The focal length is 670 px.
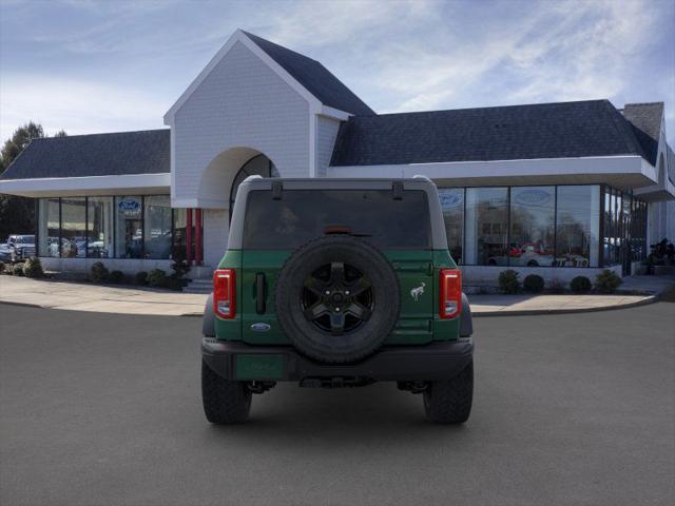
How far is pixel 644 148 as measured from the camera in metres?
24.1

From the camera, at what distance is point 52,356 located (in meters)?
10.1

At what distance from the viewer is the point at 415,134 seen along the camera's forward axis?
23000 mm

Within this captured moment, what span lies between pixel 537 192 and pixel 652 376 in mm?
14322

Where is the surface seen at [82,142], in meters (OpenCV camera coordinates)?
(-11.36, -4.91, 29.94)

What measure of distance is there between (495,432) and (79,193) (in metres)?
26.6

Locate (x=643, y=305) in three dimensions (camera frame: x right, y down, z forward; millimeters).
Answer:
(7871, 1341, 17250)

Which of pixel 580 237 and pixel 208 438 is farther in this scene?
pixel 580 237

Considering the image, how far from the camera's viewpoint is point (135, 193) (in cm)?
2786

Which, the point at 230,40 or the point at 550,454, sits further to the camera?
the point at 230,40

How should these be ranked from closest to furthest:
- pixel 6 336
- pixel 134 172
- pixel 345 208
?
1. pixel 345 208
2. pixel 6 336
3. pixel 134 172

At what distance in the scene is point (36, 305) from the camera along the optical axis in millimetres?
17750

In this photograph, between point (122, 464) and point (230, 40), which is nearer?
point (122, 464)

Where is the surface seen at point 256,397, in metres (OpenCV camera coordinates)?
(-0.89, 1.60, 7.39)

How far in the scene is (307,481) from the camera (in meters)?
4.80

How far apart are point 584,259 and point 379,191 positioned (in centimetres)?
1741

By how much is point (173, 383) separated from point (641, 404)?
5.27 m

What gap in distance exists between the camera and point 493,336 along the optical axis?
38.9 feet

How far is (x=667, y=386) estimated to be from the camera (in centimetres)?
795

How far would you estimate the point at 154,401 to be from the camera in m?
7.19

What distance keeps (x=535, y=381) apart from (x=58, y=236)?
26.6 metres

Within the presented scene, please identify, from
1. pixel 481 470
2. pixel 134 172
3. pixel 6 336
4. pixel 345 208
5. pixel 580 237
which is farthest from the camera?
pixel 134 172

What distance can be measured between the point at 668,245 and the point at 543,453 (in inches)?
1189
